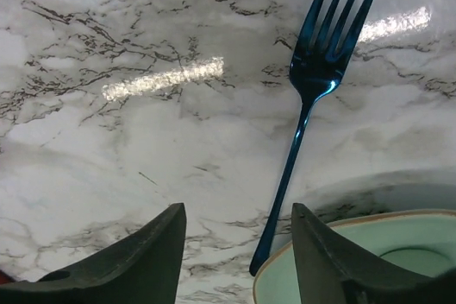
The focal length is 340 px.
Q1. Fingertips: closer than 6 centimetres to the pale green plate at pixel (421,247)? (yes/no)
A1. no

Q2. Side offset from my fingertips to the blue fork at pixel (299,132)? In cm, please.
A2. right: 3.1 centimetres

Q3. Would the gripper still be short of the blue fork at pixel (299,132) after advancing 2.1 centimetres in the direction it points? (yes/no)
A3. yes

